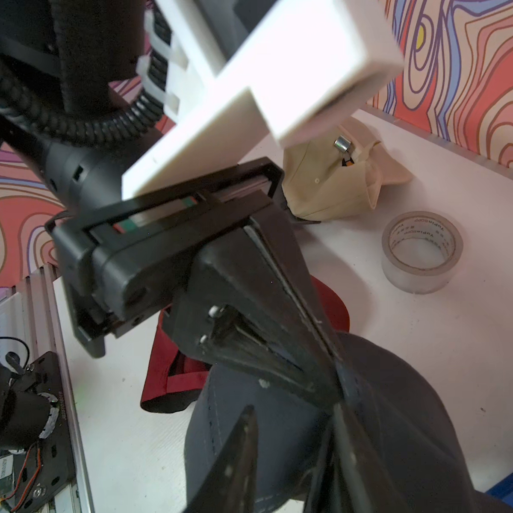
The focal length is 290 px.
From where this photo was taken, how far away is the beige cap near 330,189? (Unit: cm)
approximately 40.6 centimetres
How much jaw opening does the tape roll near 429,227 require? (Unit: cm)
approximately 9.5 centimetres
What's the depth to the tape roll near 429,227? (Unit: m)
approximately 0.405 metres
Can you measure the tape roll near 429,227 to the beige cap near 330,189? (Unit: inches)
approximately 5.9 inches
